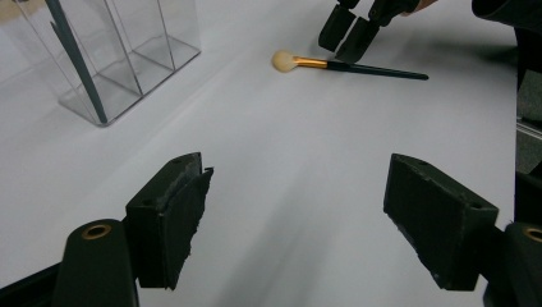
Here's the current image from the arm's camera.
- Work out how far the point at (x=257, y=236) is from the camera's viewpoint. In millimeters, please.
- 181 mm.
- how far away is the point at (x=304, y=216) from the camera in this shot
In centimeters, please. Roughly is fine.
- 19 cm.
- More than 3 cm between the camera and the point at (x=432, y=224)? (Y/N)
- Y.
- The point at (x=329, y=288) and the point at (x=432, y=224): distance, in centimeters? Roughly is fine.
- 11 cm.
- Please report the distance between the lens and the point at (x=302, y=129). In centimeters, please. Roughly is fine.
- 24 cm.
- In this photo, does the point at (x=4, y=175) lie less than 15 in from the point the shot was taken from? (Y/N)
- Y.
